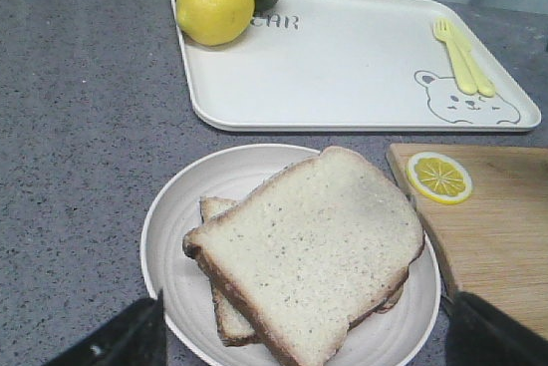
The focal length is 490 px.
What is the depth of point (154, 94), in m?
0.435
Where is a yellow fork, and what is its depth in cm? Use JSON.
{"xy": [458, 58], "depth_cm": 61.3}
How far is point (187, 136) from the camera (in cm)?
41.0
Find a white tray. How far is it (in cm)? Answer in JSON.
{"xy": [354, 76], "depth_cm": 54.0}
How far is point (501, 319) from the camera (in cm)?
9.2
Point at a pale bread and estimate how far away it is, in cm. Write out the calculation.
Position in the image: (314, 245)
Opposite edges: (261, 185), (370, 311)
Size in pixels = sqrt((370 - 261)**2 + (311 - 185)**2) = 167 px
Real size ~ 10.3 cm
Distance = focal length * real size / size in pixels = 490 * 10.3 / 167 = 30.2 cm
